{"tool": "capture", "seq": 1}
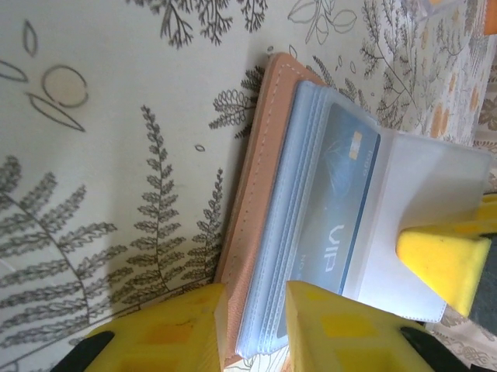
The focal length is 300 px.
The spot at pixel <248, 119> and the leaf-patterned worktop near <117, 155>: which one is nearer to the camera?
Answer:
It looks like the leaf-patterned worktop near <117, 155> is nearer.
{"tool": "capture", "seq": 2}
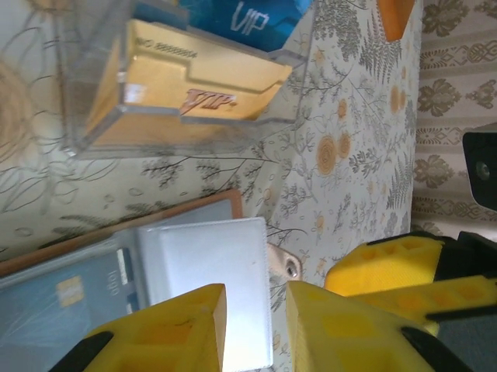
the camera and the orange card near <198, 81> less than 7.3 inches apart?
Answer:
yes
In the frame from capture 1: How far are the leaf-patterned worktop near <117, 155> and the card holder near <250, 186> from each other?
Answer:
They're about 1.5 inches apart.
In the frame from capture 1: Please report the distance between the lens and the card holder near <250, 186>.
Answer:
Its depth is about 3.5 inches.
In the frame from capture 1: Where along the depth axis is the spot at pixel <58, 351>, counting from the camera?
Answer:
It's about 2.5 inches away.
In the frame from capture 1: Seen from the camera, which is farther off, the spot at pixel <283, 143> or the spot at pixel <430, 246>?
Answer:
Farther: the spot at pixel <430, 246>
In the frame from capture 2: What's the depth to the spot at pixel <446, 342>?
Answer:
Close to 4.2 inches.
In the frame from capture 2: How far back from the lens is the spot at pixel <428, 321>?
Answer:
Maybe 4.2 inches.
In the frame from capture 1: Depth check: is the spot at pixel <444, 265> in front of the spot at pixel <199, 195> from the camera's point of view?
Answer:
no
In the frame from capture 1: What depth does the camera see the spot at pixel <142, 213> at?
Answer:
Depth: 2.8 inches.
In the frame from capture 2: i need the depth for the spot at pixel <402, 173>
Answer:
Close to 20.2 inches.
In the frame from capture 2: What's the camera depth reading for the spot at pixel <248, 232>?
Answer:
I'd estimate 5.2 inches.
